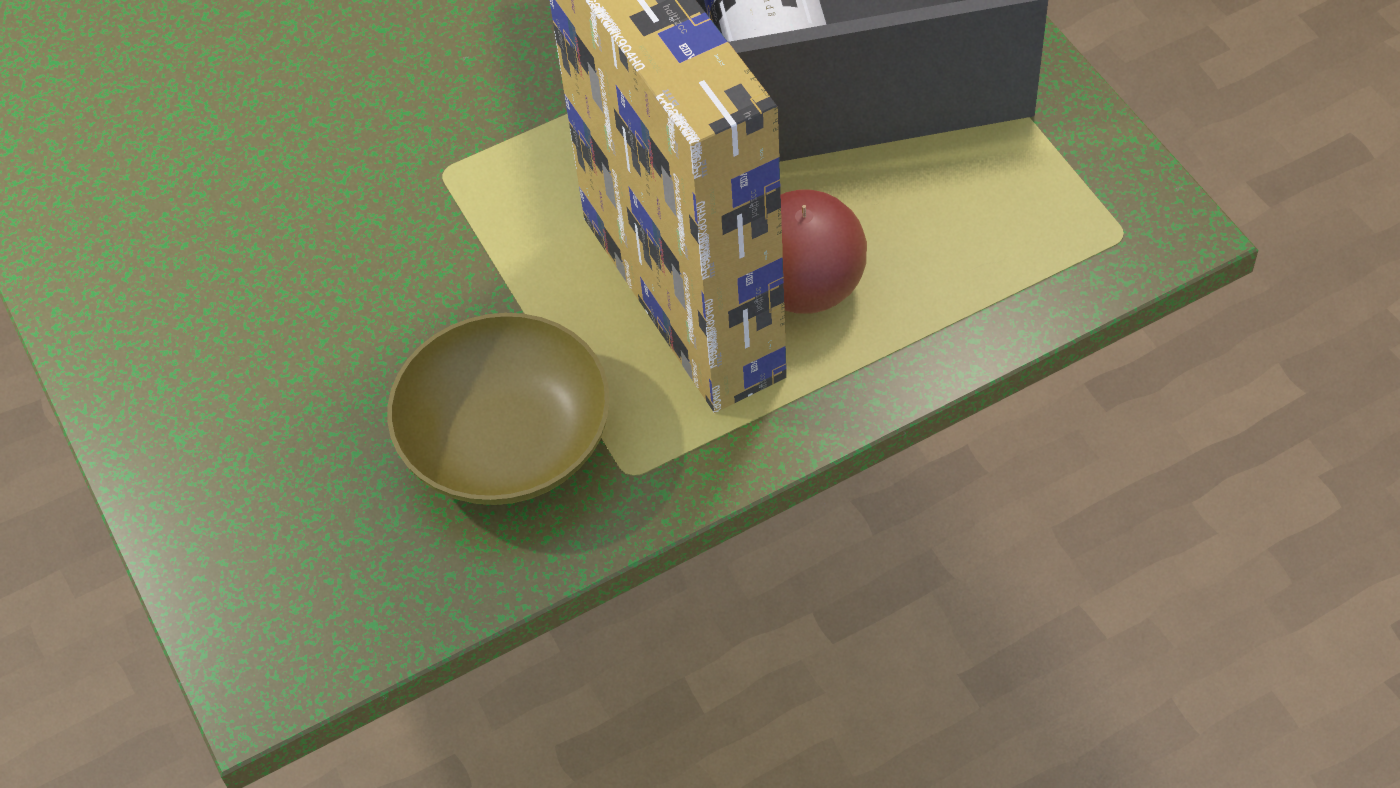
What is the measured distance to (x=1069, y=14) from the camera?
8.355ft

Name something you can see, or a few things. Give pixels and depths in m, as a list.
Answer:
- box [681,182]: 1.229 m

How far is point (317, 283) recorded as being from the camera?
148.3cm

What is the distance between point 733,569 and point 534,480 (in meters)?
0.802

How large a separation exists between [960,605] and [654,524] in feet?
2.691

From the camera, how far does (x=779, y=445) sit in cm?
139.0

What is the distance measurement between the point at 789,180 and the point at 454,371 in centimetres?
28.0

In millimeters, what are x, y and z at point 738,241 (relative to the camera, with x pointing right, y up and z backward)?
(23, 91, -1270)

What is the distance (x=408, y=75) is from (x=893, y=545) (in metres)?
0.808

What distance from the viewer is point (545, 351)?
1417mm

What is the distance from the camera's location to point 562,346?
4.626 ft

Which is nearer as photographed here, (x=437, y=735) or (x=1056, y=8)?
(x=437, y=735)

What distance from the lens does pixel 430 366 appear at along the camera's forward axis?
140.9 centimetres

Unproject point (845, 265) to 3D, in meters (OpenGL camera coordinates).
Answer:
(0.095, 0.084, -1.396)

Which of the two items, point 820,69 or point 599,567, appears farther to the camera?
point 820,69

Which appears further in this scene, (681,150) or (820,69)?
(820,69)

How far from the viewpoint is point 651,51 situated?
1.217 m

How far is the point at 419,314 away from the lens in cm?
146.4
